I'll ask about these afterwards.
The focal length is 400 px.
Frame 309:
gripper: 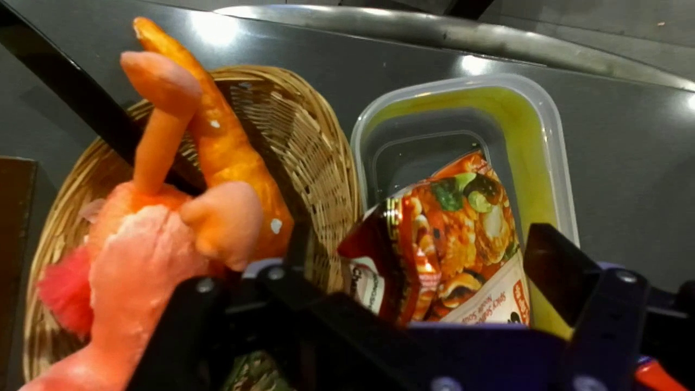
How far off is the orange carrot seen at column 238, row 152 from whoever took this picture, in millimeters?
200 mm
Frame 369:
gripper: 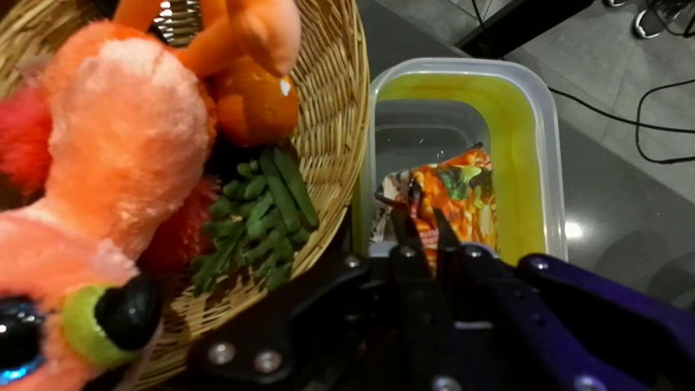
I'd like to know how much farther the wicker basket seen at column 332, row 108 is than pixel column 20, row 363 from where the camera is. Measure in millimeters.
114 mm
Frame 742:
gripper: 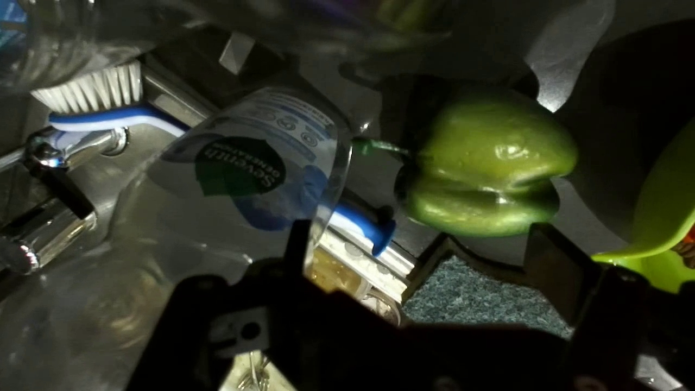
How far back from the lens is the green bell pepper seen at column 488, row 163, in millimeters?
182 mm
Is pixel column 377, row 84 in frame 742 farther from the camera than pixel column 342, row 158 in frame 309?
yes
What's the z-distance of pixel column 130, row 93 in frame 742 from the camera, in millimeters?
259 mm
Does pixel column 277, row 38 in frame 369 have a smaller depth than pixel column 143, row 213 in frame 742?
yes
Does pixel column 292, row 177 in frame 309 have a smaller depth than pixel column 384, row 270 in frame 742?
yes
